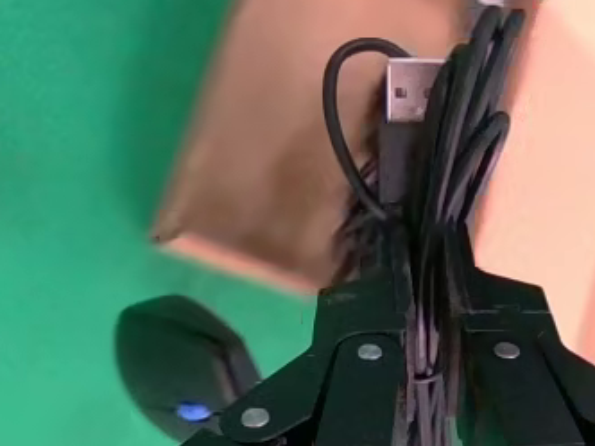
**Distance of pixel (167, 196) from the lens in millimetres? Just the number.**
440

**Distance of pixel (70, 24) from the lens in millimetres? Just the number.**
421

**Distance of pixel (255, 158) from the lens in millimetres? Just the number.**
446

**Distance of pixel (27, 428) from the lens in millimetres? Just the number.**
420

**Distance of pixel (343, 362) from the lens in millimetres? Just the number.**
112

